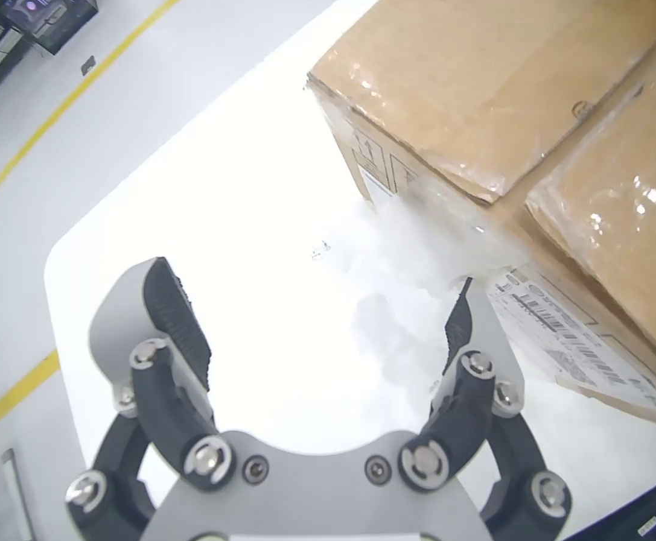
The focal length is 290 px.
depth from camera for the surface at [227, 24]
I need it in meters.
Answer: Its depth is about 1.321 meters.
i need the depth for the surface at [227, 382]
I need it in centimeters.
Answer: 31.0 centimeters.
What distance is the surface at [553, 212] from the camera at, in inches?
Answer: I'd estimate 3.9 inches.
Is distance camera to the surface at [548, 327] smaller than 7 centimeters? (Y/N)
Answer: N
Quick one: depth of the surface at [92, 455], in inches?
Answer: 13.5 inches from the camera.
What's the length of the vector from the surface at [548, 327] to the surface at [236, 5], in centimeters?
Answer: It comes to 188.0 centimeters.
